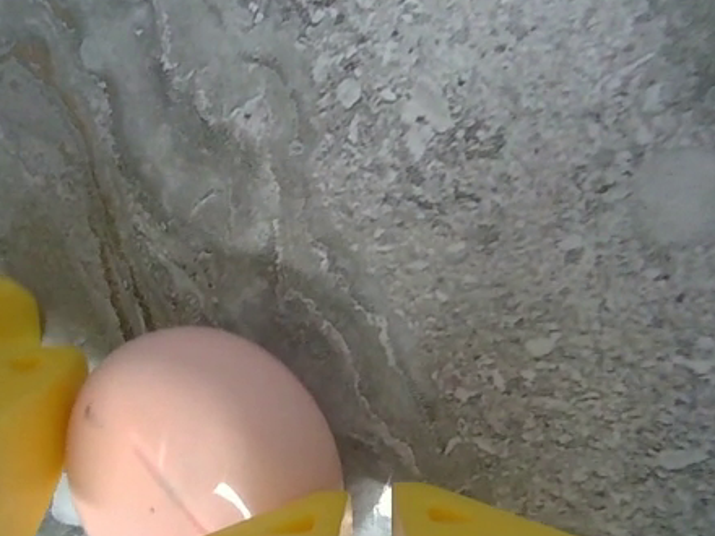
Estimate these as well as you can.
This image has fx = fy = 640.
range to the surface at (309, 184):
0.098 meters
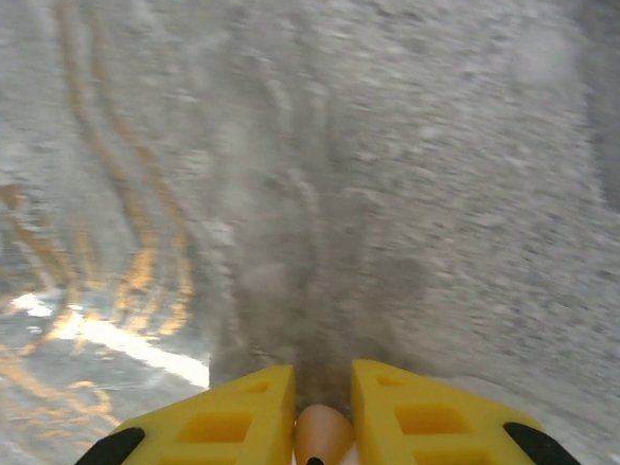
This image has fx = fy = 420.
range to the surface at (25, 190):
0.088 meters
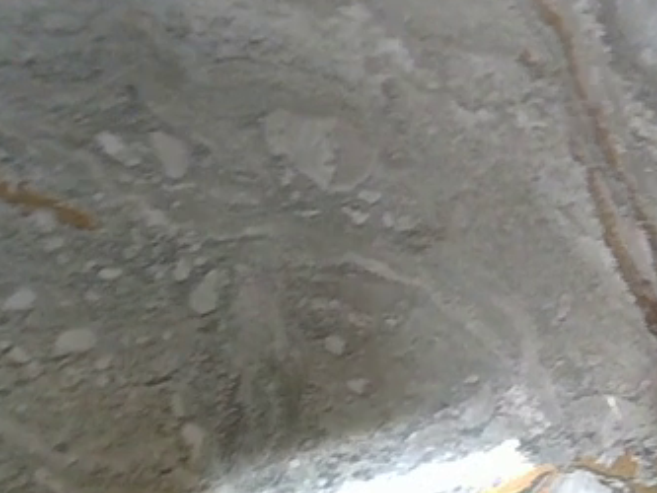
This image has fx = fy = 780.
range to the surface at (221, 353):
0.098 meters
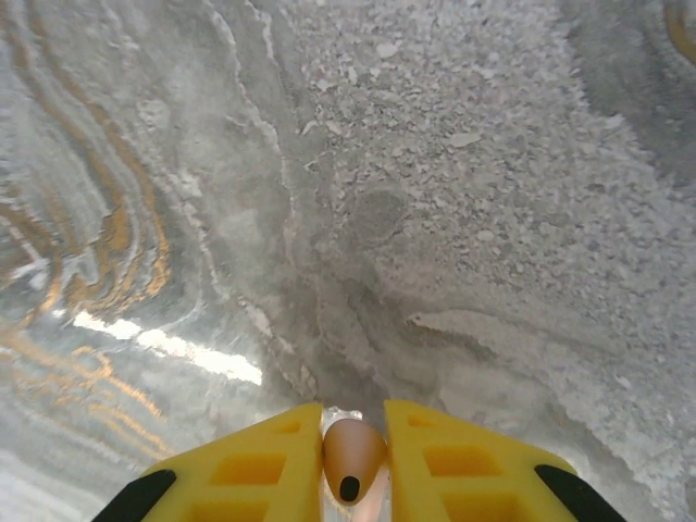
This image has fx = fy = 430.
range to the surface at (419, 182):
0.087 meters
